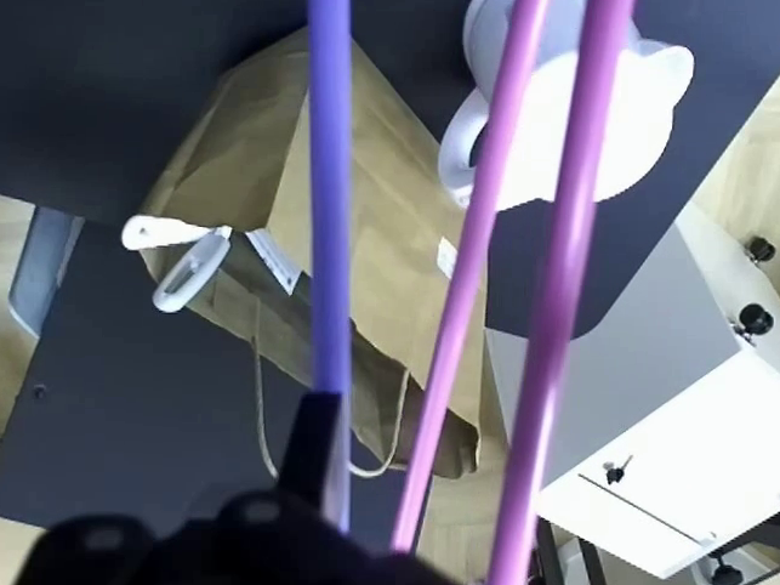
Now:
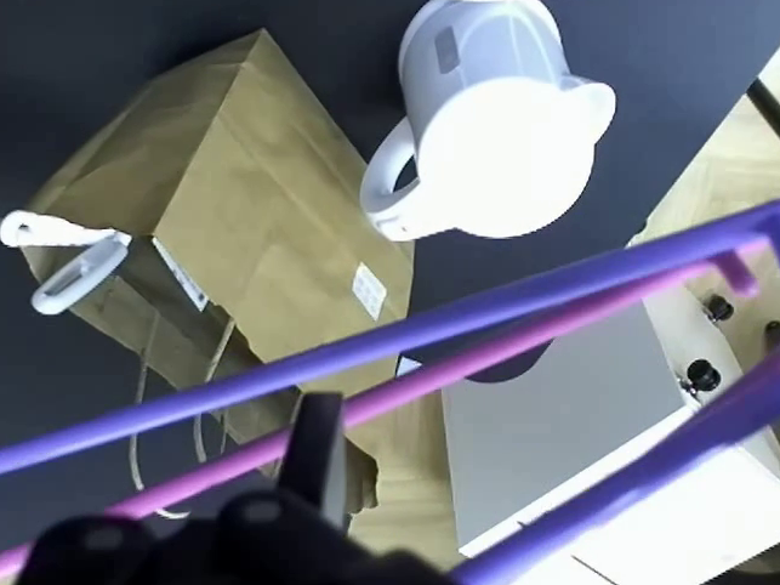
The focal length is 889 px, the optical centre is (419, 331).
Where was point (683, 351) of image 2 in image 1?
[732, 296]
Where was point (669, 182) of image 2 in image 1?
[731, 135]
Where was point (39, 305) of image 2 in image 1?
[160, 303]
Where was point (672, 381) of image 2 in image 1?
[726, 327]
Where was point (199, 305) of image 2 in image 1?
[288, 289]
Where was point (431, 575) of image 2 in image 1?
on the gripper
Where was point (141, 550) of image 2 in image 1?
on the gripper
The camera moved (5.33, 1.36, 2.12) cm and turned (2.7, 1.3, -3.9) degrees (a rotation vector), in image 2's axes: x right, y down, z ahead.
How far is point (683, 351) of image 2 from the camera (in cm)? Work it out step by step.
Match in image 1: (732, 296)
Lens distortion: small
Corrected for the turn = (732, 296) rotated by (-2.7, -1.3, 3.9) degrees = (710, 359)
Parallax in x = 710 - 683 = 27 px
Pixels from centre = 710 - 419 = 291 px
Depth = (focal length · move right - pixels from centre · move ahead) / parallax = (889 · 5.33 - 291 · 2.12) / 27 = (4738.37 - 616.92) / 27 = 4121.45 / 27 = 152.6 cm
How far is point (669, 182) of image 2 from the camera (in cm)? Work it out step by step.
Match in image 1: (731, 135)
Lens distortion: small
Corrected for the turn = (731, 135) rotated by (-2.7, -1.3, 3.9) degrees = (717, 200)
Parallax in x = 717 - 669 = 48 px
Pixels from centre = 717 - 419 = 298 px
Depth = (focal length · move right - pixels from centre · move ahead) / parallax = (889 · 5.33 - 298 · 2.12) / 48 = (4738.37 - 631.76) / 48 = 4106.61 / 48 = 85.6 cm
